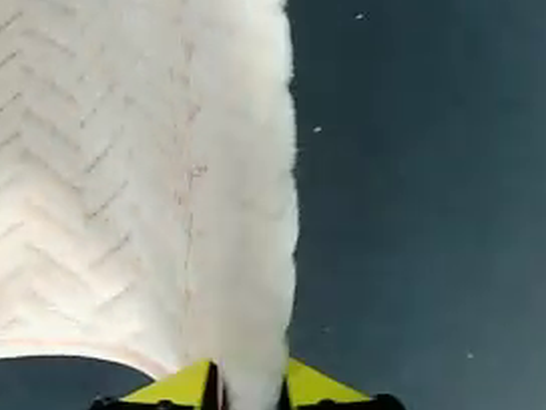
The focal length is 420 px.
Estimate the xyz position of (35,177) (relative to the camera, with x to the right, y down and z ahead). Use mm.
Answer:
(-89, -11, 141)

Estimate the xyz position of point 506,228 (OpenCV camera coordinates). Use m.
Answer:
(0.137, 0.013, 0.220)

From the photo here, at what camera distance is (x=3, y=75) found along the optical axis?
136 millimetres

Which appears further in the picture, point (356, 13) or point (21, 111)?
point (356, 13)

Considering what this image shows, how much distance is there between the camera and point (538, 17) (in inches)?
8.49

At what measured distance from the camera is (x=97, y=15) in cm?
13.8

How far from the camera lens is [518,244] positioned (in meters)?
0.22

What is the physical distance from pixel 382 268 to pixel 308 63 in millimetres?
105

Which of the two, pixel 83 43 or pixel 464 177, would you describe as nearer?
pixel 83 43

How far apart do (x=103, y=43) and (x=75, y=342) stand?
116 mm

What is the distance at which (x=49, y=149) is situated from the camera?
0.14 m

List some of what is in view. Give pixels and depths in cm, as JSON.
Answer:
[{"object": "towel", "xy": [101, 59], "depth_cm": 14.0}]

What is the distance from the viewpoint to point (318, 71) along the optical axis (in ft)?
0.62

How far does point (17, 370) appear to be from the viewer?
16.8cm

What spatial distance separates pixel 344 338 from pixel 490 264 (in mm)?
97

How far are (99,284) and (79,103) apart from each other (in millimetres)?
68

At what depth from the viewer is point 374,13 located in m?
0.19
